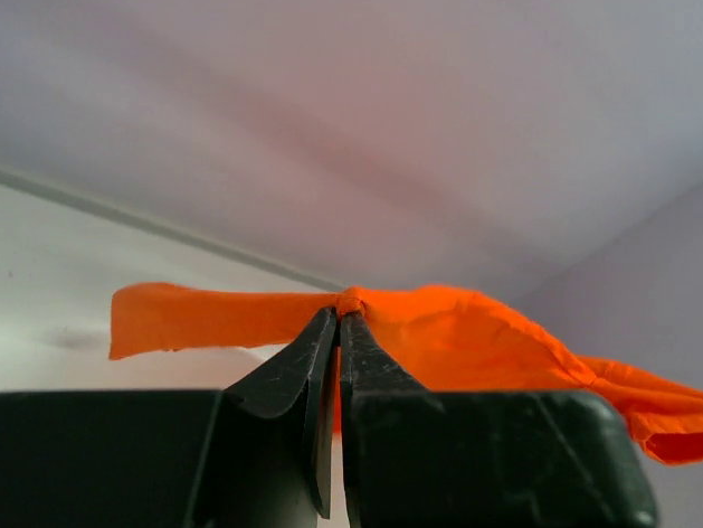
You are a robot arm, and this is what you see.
What distance is pixel <142, 49> from the camera at (inches)?
21.2 inches
Can you see whether pixel <25, 357> or pixel <313, 214> is farther from the camera?
Pixel <313, 214>
distance from camera to pixel <50, 354> (inches)?
20.0 inches
What's the camera's distance to pixel <62, 313> (inches)?
21.4 inches
